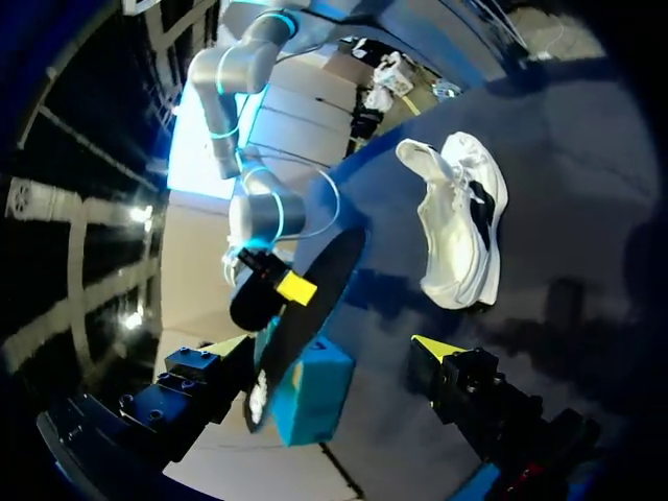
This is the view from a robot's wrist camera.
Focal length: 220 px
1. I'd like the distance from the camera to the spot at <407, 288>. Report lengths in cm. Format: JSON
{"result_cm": 41.9}
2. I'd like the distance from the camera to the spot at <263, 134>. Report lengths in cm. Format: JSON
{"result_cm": 200.7}
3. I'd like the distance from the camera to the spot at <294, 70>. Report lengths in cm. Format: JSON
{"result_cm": 203.4}
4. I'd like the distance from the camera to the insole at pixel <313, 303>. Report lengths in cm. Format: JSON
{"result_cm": 20.0}
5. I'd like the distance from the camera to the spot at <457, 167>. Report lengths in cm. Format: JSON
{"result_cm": 23.8}
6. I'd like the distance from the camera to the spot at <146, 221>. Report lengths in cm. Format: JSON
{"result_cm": 365.0}
